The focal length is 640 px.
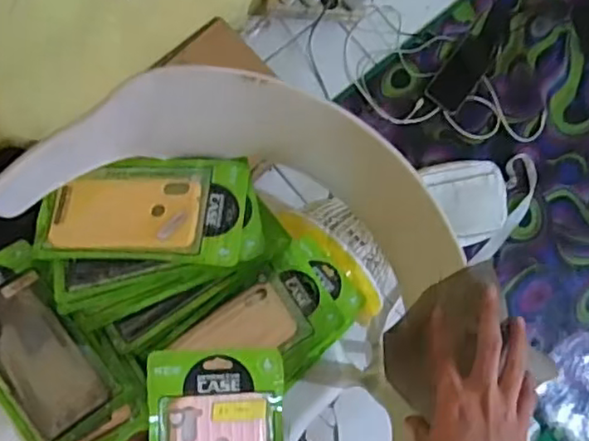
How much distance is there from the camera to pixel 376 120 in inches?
50.49

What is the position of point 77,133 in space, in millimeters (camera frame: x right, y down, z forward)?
(-196, -78, 601)

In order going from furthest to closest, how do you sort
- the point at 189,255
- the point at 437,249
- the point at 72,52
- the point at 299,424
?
the point at 72,52, the point at 299,424, the point at 189,255, the point at 437,249

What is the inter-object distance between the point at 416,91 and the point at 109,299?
0.853 metres

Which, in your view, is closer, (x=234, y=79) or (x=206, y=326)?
(x=234, y=79)

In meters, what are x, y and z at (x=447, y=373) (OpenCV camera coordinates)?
(0.122, 0.122, 0.501)

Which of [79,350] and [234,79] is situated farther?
[79,350]

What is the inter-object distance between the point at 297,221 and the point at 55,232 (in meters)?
0.413

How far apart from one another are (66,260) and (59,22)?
41.1 cm

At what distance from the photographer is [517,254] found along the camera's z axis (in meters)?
1.259

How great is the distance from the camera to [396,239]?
60.1 cm

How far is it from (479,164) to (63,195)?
2.708 ft

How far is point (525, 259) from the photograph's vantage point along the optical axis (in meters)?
1.259

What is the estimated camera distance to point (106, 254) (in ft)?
2.129

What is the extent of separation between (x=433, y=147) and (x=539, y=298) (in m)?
0.368

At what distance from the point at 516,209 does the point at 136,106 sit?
2.957 ft

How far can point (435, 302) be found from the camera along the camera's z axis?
1.839 ft

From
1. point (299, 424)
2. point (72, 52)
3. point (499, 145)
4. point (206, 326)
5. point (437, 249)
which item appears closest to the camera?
point (437, 249)

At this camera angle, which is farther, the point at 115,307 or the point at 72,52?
the point at 72,52

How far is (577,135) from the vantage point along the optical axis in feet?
4.248

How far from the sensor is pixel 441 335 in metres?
0.529

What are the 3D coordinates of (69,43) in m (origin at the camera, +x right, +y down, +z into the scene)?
(-0.321, -0.252, 0.958)

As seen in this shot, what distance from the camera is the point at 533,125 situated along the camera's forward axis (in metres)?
1.294
